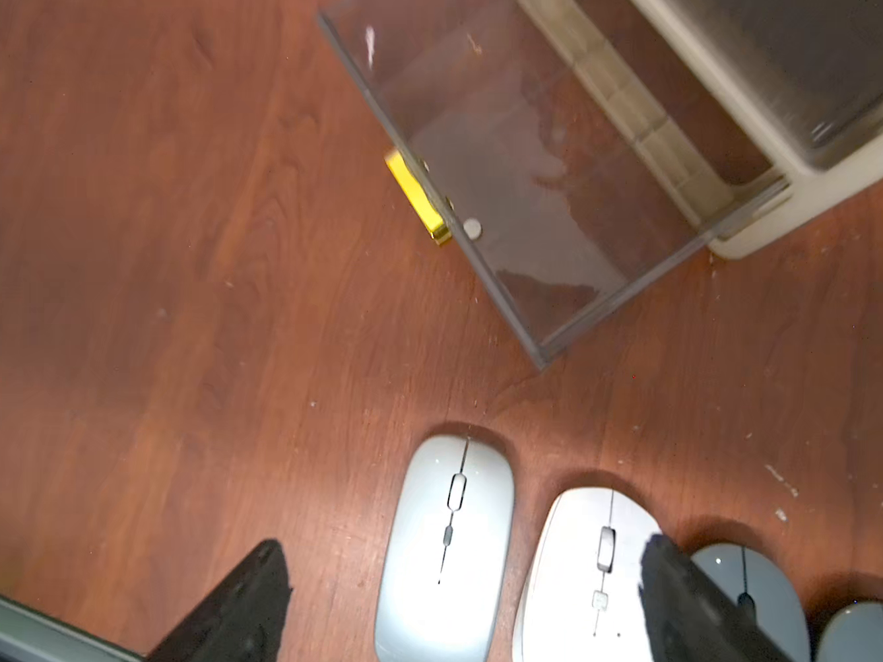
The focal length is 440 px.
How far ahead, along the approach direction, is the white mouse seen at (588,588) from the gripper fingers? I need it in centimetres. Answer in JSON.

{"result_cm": 6.8}

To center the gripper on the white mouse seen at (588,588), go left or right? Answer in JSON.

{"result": "right"}

